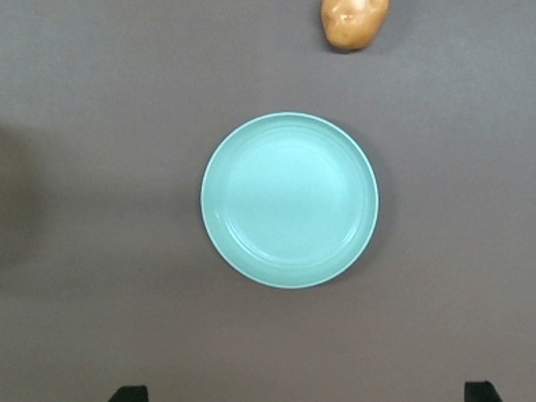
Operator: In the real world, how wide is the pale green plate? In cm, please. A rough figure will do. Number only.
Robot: 20
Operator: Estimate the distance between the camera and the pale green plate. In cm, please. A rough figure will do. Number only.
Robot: 61
